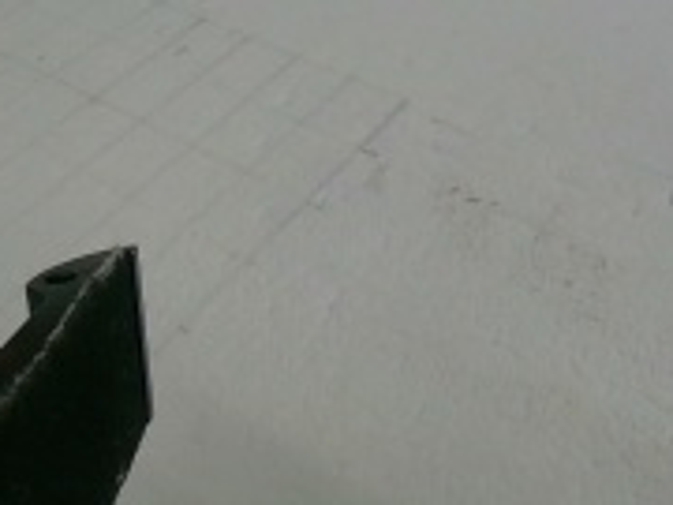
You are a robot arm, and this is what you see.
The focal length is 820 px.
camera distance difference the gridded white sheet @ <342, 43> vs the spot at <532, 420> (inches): 3.5
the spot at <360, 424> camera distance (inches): 6.5
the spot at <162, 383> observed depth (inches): 6.9
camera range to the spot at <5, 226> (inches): 8.2
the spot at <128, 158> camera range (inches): 8.8
